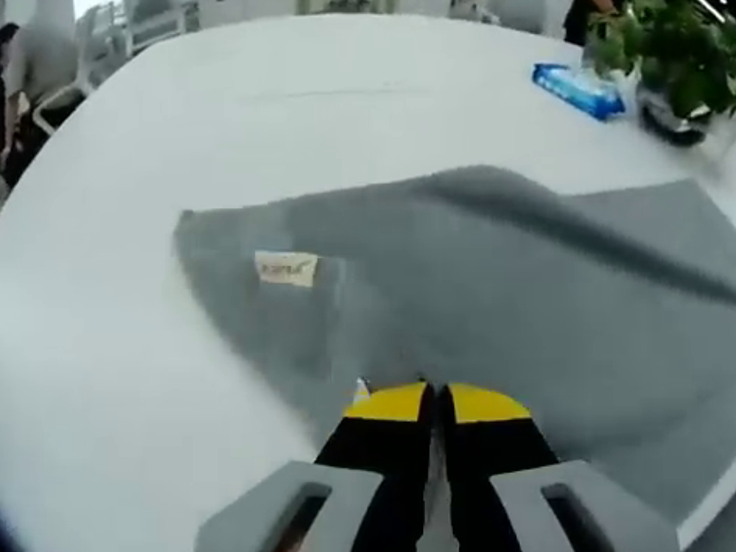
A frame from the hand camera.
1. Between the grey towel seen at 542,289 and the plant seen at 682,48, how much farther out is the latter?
roughly 44 mm
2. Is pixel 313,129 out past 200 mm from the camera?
yes
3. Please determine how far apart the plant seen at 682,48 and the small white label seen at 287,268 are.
roughly 676 mm
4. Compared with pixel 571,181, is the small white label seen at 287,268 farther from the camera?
no
